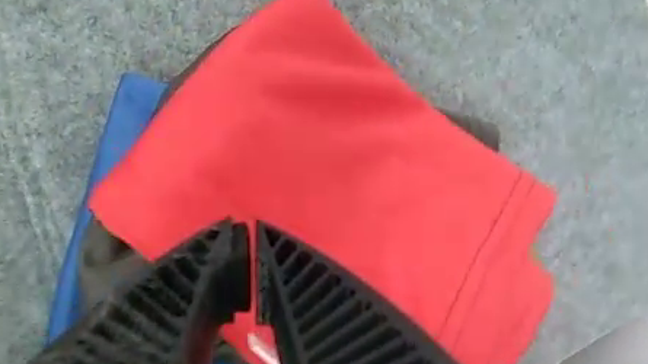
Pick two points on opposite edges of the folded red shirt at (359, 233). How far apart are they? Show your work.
Real size ≈ 18.4 cm
Edge pixels: (180, 83), (514, 363)
Apparent size = √((514 − 180)² + (363 − 83)²) = 436 px
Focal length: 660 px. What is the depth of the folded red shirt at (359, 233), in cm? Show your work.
Distance from the camera = focal length × real size / apparent size = 660 × 18.4 / 436 = 27.9 cm
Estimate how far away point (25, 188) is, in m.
0.29
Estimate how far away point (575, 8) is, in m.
0.41
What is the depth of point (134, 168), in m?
0.24
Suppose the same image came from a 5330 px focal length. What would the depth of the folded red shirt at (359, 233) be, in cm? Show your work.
Distance from the camera = focal length × real size / apparent size = 5330 × 18.4 / 436 = 224.9 cm
